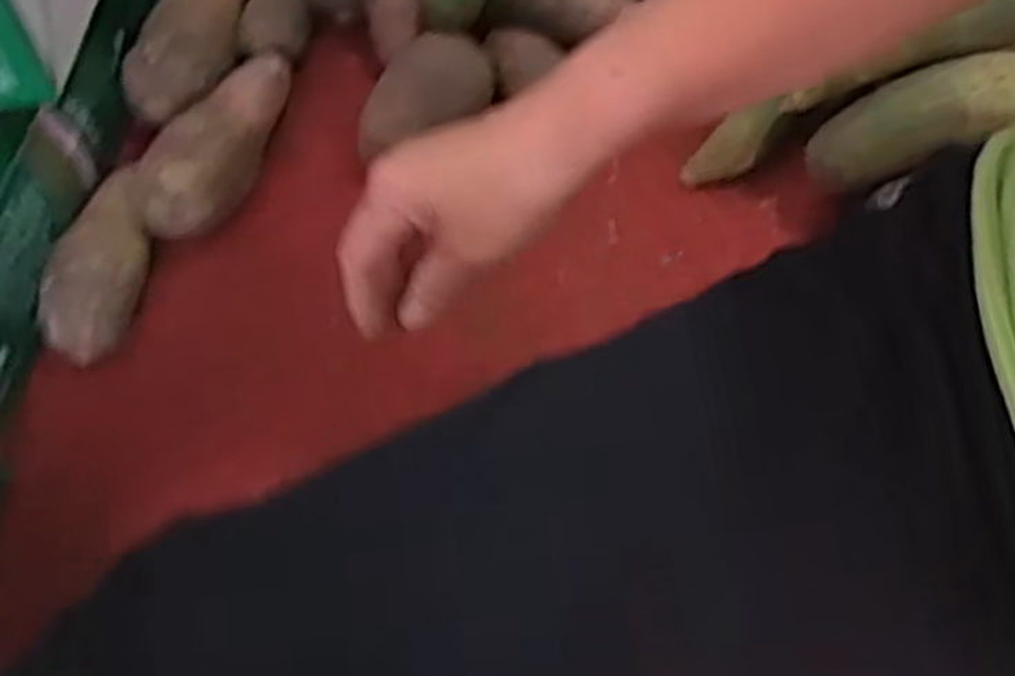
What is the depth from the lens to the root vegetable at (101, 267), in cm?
70.8
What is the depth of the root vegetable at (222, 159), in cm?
74.0
